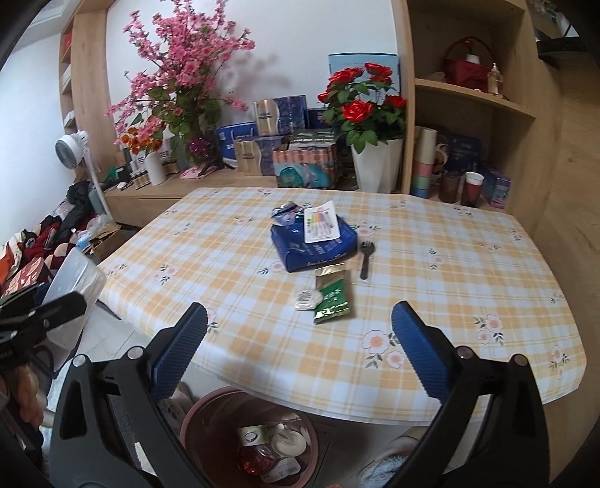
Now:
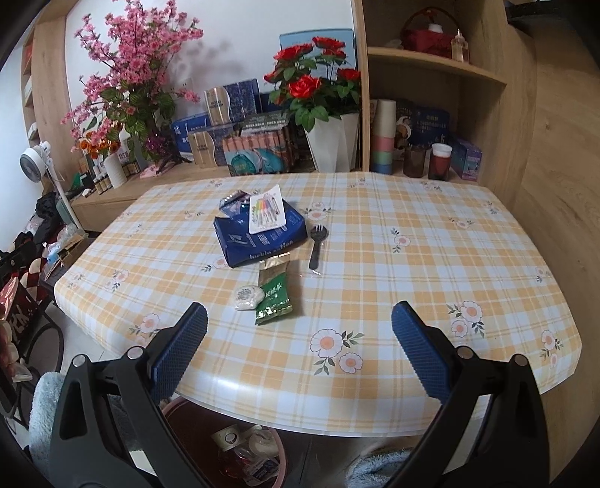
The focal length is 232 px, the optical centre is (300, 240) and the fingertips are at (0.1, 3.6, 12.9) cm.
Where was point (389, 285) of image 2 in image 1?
[427, 296]
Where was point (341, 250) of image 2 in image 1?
[387, 264]
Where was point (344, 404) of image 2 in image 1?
[389, 394]
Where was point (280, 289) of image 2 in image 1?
[339, 294]
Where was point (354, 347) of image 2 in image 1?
[398, 346]
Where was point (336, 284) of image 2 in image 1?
[383, 293]
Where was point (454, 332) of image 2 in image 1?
[478, 339]
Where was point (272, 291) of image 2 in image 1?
[331, 294]
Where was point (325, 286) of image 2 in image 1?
[374, 294]
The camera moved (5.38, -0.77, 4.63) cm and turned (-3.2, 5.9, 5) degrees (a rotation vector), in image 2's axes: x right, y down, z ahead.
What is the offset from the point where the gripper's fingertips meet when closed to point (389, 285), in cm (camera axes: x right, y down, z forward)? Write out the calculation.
Match in image 1: (427, 296)
Lens distortion: too large to triangulate
Estimated depth ≈ 31.3 cm
Right of the camera ≈ 12.8 cm
Down from the camera ≈ 6.4 cm
Offset = (right, down, depth) - fingertips = (12.8, 6.4, 31.3) - (0.1, 3.6, 12.9) = (12.7, 2.8, 18.4) cm
Between the fingers? no
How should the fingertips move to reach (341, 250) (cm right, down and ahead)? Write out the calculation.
Match in image 1: (387, 264)
Lens distortion: too large to triangulate
Estimated depth ≈ 38.1 cm
Right of the camera = (x - centre x) * depth / focal length = (341 - 300) * 38.1 / 232 = 6.7 cm
Down from the camera = (y - centre y) * depth / focal length = (250 - 240) * 38.1 / 232 = 1.6 cm
Offset = (right, down, depth) - fingertips = (6.7, 1.6, 38.1) - (0.1, 3.6, 12.9) = (6.6, -2.0, 25.2) cm
Between the fingers? no
